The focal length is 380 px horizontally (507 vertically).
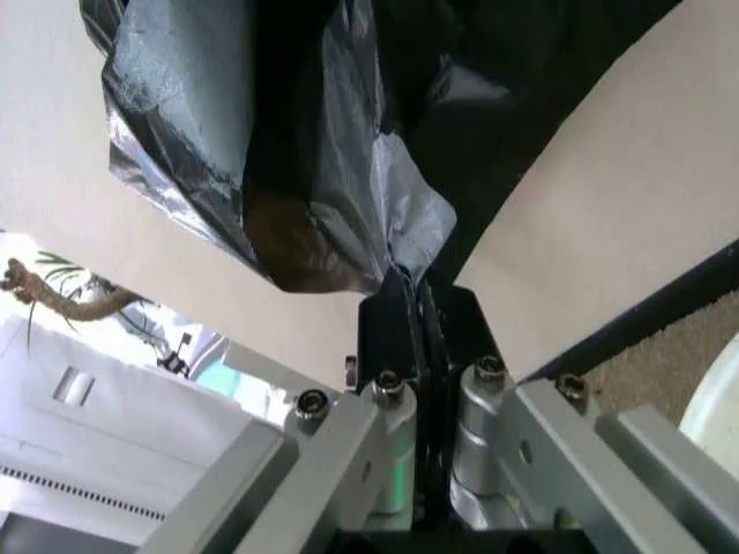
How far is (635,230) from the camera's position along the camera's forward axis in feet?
1.38

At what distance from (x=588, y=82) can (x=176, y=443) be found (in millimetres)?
1226

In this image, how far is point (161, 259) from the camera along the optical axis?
563 millimetres

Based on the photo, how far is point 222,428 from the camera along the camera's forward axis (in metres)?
1.21

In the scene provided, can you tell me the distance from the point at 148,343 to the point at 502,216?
1.94 m

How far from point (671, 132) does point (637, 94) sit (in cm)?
5.1

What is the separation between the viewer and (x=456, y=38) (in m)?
0.28

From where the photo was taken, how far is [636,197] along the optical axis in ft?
1.30

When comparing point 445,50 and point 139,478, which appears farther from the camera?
point 139,478

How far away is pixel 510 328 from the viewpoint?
21.82 inches

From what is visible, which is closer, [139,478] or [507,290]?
[507,290]

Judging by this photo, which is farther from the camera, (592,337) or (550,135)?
(592,337)

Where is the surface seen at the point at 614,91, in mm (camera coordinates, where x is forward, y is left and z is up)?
(334, -224, 126)

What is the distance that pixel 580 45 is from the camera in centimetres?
25.4

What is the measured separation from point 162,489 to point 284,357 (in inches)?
26.35

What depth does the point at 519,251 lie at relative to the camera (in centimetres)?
46.3

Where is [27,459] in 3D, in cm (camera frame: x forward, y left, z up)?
(93.8, 85.7, -34.5)
